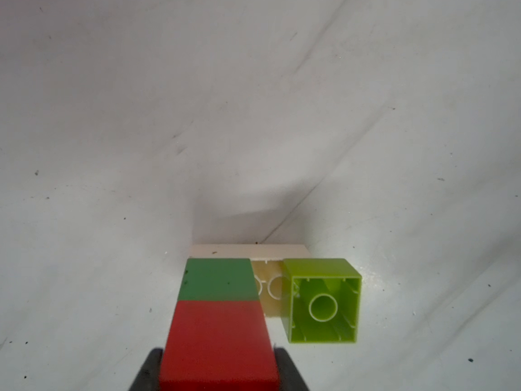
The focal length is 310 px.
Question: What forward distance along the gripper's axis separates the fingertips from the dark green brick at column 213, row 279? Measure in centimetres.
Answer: Around 3.8 centimetres forward.

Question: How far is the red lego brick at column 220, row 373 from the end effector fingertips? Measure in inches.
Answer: roughly 0.7 inches

